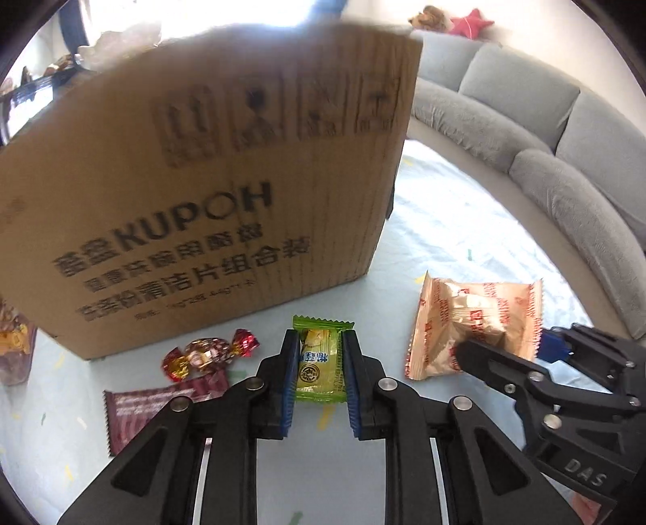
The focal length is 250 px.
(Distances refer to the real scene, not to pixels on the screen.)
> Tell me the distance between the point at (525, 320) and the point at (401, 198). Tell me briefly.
My estimate is 6.8 in.
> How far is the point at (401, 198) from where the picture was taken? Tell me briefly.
9.0 in.
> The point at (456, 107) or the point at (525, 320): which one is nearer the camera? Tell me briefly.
It looks like the point at (525, 320) is nearer.
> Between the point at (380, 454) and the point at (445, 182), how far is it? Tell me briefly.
Straight line: 11.0 in.
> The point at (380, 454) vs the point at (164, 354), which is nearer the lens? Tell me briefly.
The point at (380, 454), I think.
